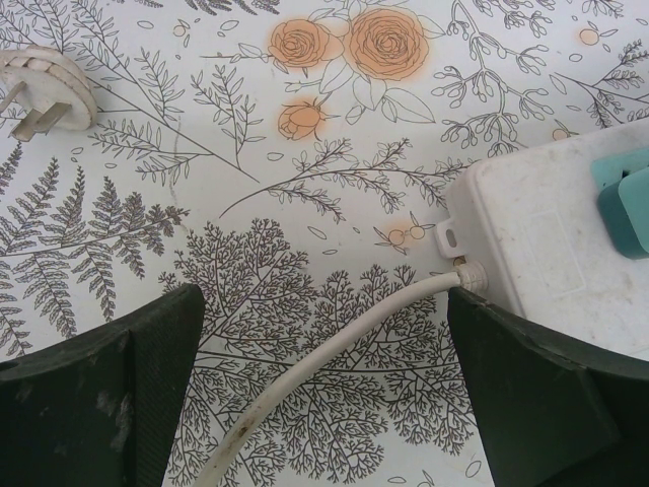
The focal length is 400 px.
(1) Suppose something hits the teal plug @ (x=624, y=198) on the side opposite the loose white plug @ (x=46, y=91). Does the teal plug @ (x=624, y=198) move left or right in the image?
Solution: left
(2) Reading the camera's view from left to right, is the gripper reached before the teal plug @ (x=624, y=198)?
Solution: yes
(3) Would the right arm have the shorter reach to the loose white plug @ (x=46, y=91), if arms stood at the photo's left and right edges?
Solution: no
